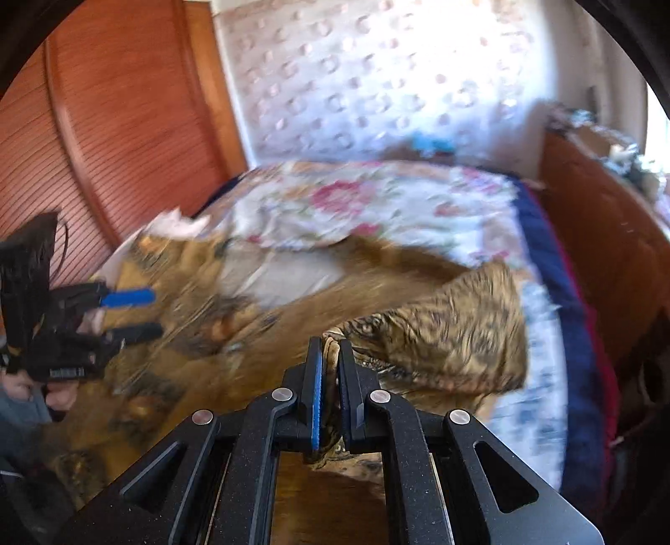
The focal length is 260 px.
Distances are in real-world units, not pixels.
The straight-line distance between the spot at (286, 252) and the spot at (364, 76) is 1.74 m.
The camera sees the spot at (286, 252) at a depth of 0.33 m.
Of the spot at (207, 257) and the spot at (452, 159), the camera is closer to the spot at (207, 257).
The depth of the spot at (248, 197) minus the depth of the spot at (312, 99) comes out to -0.51 m.
